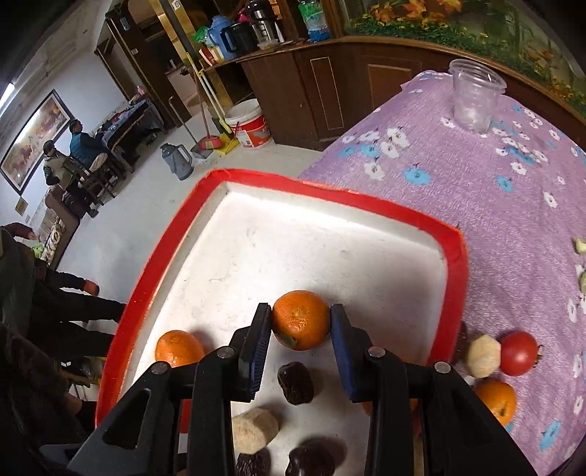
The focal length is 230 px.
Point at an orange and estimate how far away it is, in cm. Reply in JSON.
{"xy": [300, 313], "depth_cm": 11.1}
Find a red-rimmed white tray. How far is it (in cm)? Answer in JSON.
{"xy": [249, 238], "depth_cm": 17.1}
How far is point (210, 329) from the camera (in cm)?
14.5
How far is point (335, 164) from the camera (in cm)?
20.0
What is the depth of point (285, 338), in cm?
11.1
